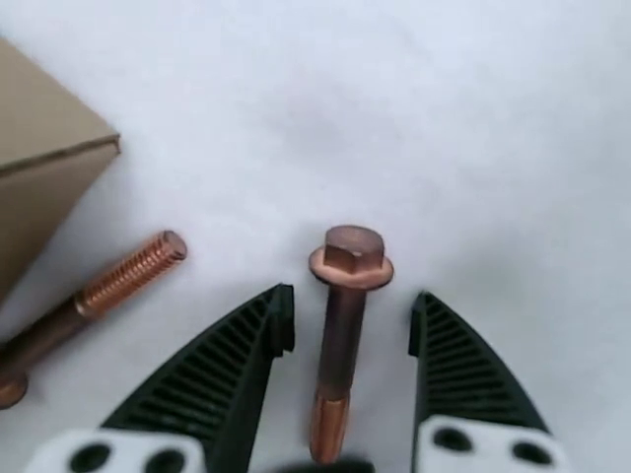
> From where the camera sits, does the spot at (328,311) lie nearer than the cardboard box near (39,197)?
No.
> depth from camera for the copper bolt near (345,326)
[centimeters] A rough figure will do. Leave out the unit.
12
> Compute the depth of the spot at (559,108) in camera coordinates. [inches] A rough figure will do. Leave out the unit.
4
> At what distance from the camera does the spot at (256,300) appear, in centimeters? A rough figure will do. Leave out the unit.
12
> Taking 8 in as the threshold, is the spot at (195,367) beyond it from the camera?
No.
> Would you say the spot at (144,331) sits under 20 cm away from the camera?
Yes.
